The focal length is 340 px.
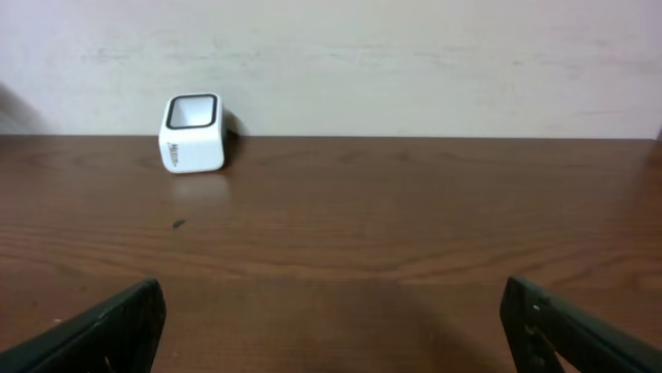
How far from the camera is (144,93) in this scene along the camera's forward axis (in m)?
0.60

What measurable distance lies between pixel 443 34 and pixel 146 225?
1.649 ft

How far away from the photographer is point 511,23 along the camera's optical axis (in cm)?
50.8

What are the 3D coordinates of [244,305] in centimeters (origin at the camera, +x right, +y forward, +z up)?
(-7.4, 29.7, -10.6)

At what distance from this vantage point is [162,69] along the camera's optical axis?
573mm

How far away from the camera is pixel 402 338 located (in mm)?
268

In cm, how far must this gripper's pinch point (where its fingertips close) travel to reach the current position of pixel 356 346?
19.2

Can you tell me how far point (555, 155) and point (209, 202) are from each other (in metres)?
0.54

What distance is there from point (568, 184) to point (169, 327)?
0.52 metres

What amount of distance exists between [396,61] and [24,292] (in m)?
0.55

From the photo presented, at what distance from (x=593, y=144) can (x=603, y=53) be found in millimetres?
150

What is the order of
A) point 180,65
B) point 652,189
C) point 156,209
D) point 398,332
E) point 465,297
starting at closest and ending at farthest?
point 398,332
point 465,297
point 156,209
point 652,189
point 180,65

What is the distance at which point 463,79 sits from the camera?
1.819 ft

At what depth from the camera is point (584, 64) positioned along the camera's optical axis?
53.3 cm

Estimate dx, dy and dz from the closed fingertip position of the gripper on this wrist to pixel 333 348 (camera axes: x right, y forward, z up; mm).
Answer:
(5, 166, -92)

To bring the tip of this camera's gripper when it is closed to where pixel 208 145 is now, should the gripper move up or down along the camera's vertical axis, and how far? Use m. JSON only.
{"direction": "up", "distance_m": 0.092}

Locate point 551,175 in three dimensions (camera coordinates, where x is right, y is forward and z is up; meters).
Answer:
(0.326, 0.485, 0.014)

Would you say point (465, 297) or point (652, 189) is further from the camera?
point (652, 189)

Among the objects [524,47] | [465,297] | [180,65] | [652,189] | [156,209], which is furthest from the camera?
[180,65]

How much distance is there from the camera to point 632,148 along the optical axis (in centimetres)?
56.1

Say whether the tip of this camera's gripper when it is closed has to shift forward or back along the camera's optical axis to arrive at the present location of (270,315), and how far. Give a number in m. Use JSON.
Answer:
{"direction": "forward", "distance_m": 0.193}

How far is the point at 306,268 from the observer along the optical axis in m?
0.33

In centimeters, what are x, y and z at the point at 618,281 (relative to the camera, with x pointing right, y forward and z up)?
(27.4, 31.4, -9.1)

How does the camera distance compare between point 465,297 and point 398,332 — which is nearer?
point 398,332

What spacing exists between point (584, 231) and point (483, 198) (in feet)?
0.37

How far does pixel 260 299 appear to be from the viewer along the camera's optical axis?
30.2 cm
